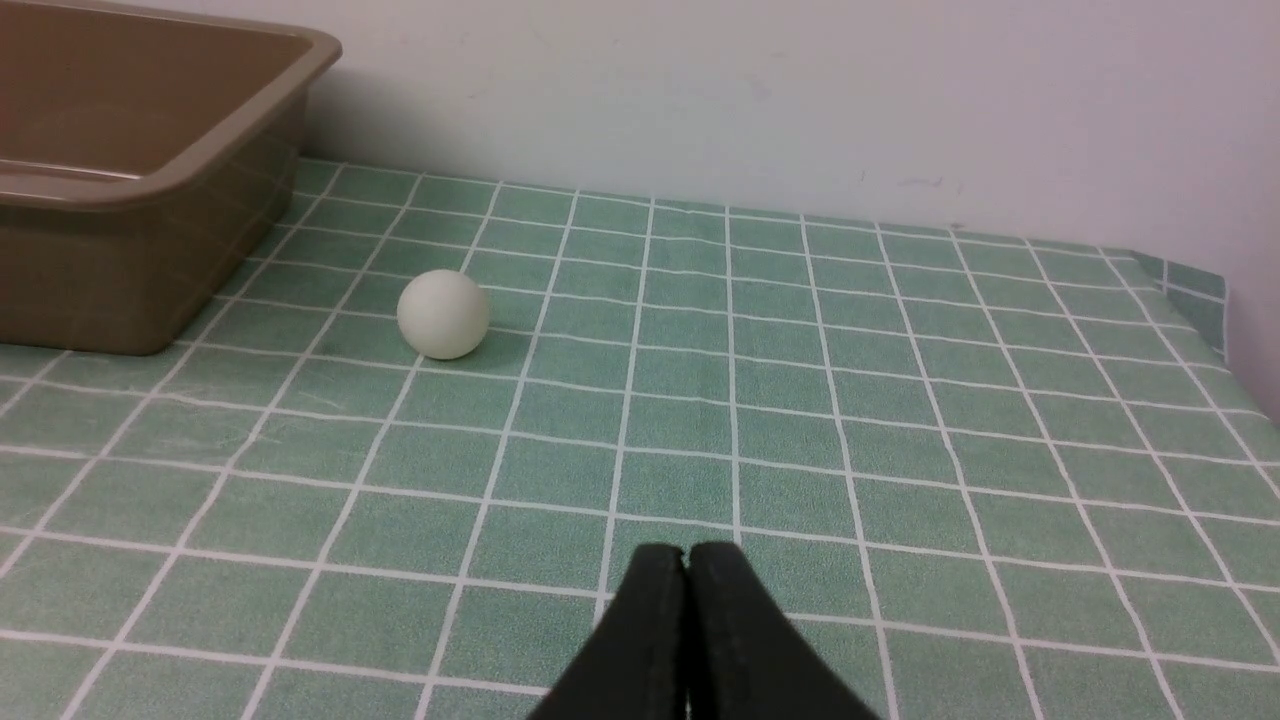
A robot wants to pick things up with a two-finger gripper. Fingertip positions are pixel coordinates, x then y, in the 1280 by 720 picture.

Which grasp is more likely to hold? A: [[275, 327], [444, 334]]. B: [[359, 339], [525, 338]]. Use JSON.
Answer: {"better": "B", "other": "finger_hits_object"}

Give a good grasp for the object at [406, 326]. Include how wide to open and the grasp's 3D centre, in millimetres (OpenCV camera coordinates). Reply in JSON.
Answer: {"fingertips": [[371, 340], [514, 334]], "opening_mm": 63, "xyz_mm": [-98, -18, 415]}

